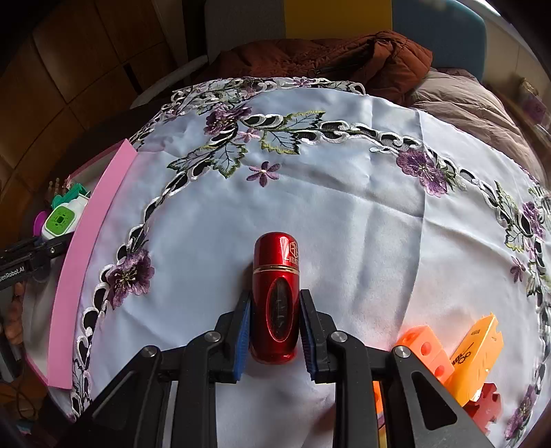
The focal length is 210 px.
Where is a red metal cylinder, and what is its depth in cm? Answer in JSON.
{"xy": [274, 322], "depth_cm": 9.8}
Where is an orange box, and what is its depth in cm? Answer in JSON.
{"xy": [419, 339], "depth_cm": 8.3}
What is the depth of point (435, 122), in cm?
19.1
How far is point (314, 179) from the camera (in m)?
0.162
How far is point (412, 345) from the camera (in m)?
0.083
